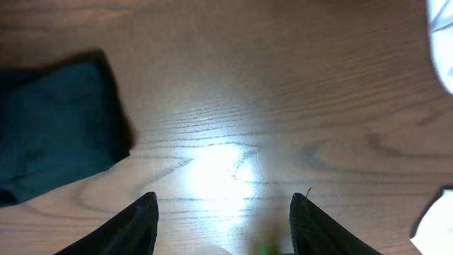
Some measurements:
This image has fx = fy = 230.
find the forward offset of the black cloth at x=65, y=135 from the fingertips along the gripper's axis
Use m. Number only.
0.161
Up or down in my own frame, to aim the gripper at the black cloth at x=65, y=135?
down
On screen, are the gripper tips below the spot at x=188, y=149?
yes
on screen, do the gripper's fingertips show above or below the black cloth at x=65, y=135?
below
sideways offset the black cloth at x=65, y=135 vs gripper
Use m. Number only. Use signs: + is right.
-0.184
